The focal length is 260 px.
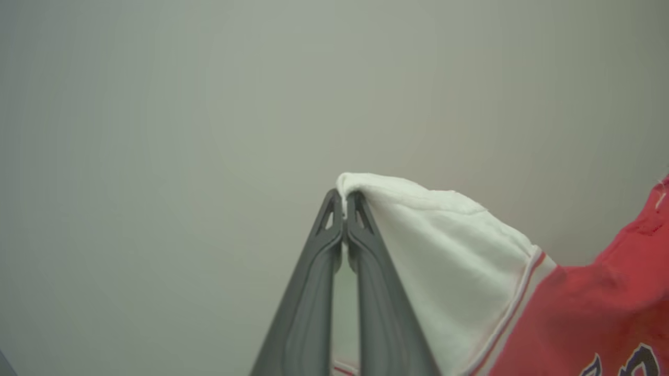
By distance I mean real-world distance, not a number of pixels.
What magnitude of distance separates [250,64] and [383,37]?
0.207 metres

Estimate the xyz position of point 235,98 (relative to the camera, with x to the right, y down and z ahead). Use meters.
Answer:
(-0.142, -0.115, 0.366)

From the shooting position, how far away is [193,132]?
36.4cm

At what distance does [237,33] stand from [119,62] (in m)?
0.164

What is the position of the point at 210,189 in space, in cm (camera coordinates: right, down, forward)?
(-18.8, 1.7, 38.4)

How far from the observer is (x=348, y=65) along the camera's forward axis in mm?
385

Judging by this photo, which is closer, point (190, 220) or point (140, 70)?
point (140, 70)

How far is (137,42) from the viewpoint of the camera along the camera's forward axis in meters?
0.334

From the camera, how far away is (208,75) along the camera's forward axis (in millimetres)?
355

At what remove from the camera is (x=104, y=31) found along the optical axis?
326 mm

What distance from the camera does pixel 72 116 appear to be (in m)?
0.336

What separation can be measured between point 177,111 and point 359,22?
0.296 m

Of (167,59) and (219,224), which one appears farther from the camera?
(219,224)

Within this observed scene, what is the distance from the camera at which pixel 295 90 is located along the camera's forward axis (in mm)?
377

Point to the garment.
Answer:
(601, 313)

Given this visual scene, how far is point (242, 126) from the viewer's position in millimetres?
374

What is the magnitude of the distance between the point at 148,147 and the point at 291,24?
0.891 ft

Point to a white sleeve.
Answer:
[443, 251]
